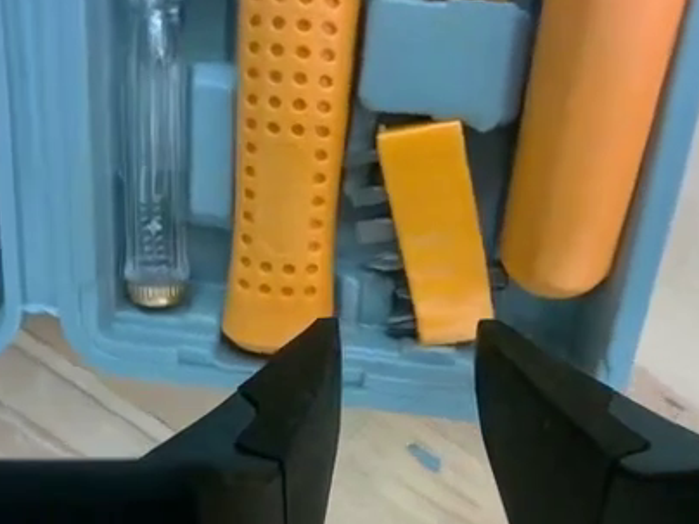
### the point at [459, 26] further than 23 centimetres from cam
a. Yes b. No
b.

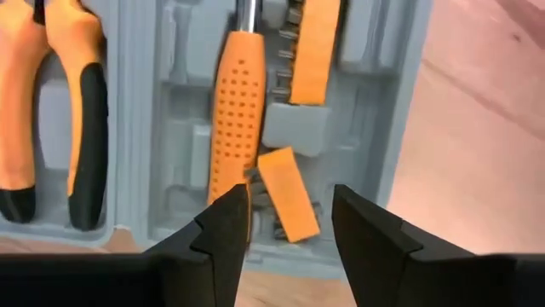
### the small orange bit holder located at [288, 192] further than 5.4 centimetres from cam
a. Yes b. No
a.

